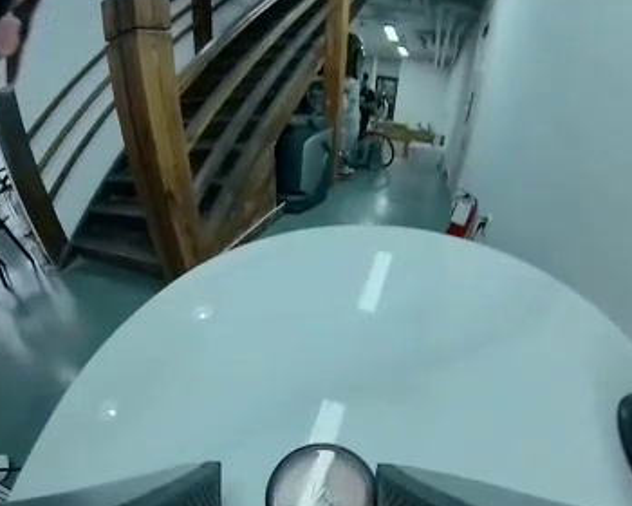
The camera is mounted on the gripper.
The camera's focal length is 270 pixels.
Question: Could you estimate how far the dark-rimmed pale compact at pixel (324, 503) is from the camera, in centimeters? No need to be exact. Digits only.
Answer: 8

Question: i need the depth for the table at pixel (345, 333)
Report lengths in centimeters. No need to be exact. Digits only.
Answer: 18

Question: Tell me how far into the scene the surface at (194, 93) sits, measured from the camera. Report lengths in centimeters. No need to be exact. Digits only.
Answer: 133

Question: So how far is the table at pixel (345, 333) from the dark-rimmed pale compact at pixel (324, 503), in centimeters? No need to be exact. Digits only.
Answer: 11

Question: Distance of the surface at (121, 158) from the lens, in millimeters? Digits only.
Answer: 1790

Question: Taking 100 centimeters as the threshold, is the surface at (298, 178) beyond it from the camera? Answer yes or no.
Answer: yes

